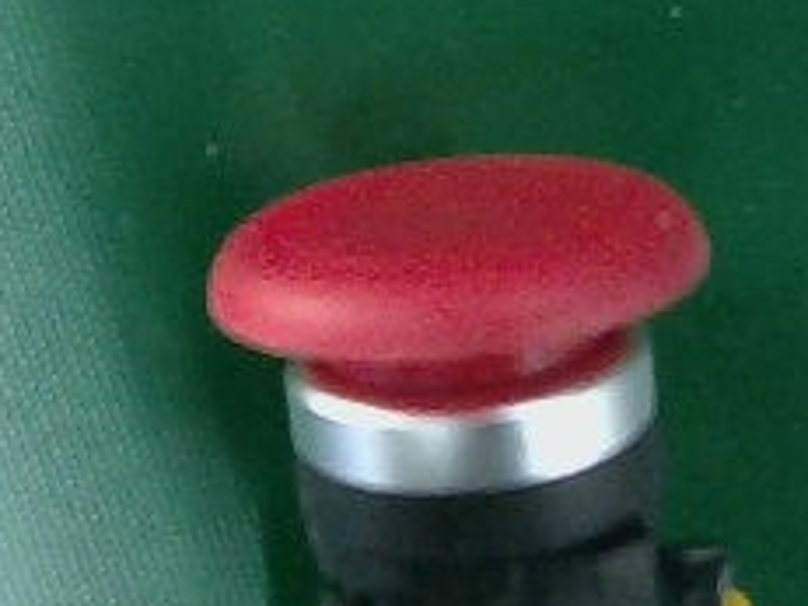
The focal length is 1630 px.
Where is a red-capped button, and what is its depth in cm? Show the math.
Position in the image: (456, 281)
Edges: (210, 294), (703, 268)
Size in pixels = sqrt((703 - 210)**2 + (294 - 268)**2) = 494 px
Actual size ~ 4.2 cm
Distance from the camera = focal length * actual size / size in pixels = 1630 * 4.2 / 494 = 13.9 cm
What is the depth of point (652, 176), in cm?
14.9
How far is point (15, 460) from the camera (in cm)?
15.2
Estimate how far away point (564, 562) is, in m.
0.134
